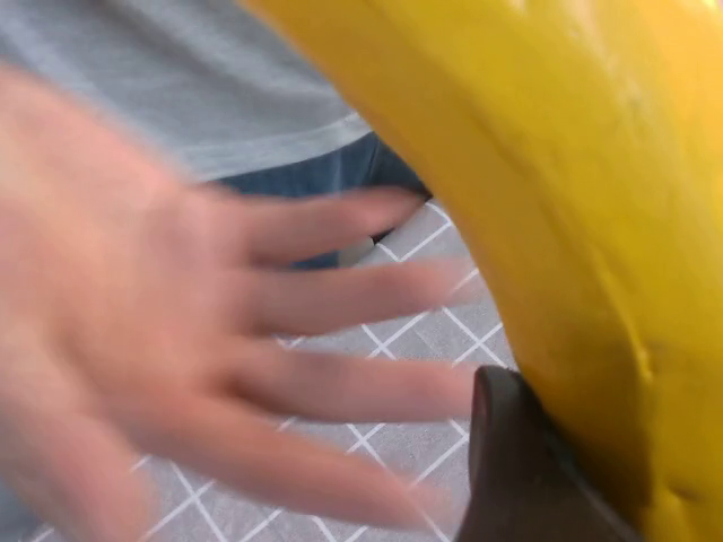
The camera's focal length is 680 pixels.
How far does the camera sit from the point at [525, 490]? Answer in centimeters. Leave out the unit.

7.5

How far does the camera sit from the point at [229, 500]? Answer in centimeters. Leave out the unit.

39.6

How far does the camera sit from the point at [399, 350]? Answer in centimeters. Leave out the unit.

52.2

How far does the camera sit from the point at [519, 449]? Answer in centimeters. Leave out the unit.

8.5

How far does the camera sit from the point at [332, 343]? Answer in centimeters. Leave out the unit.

53.2

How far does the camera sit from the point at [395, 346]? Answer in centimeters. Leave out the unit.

52.4

